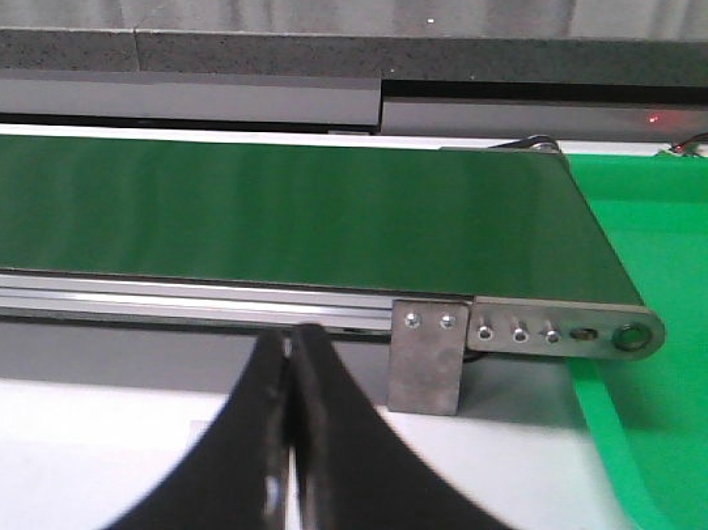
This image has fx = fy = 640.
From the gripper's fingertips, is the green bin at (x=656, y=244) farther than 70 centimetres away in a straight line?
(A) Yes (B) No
(B)
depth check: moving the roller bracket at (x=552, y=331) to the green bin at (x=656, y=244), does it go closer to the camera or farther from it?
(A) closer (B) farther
(B)
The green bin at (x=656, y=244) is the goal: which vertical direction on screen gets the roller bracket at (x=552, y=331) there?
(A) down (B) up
(B)
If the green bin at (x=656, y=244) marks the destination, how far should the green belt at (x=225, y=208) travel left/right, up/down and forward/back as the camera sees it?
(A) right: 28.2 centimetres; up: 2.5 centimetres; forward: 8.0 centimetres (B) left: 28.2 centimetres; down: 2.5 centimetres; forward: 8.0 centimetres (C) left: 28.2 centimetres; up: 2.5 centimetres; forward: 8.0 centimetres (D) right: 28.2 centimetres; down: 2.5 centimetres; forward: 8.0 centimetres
(D)
